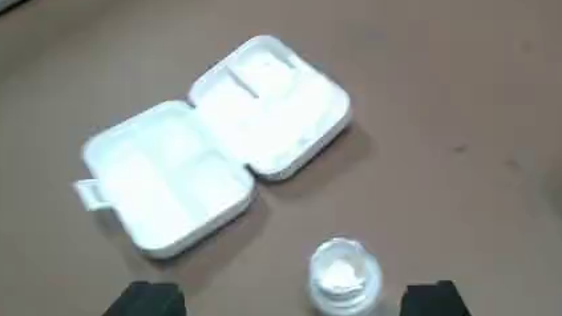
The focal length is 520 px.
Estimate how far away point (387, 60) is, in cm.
37.8
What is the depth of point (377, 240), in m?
0.290
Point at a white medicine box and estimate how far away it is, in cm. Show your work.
Position in the image: (173, 169)
Edges: (113, 209), (325, 76)
Size in pixels = sqrt((325 - 113)**2 + (209 - 76)**2) = 250 px
True size ~ 15.4 cm
Depth = focal length * true size / size in pixels = 520 * 15.4 / 250 = 32.0 cm
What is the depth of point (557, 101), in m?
0.330
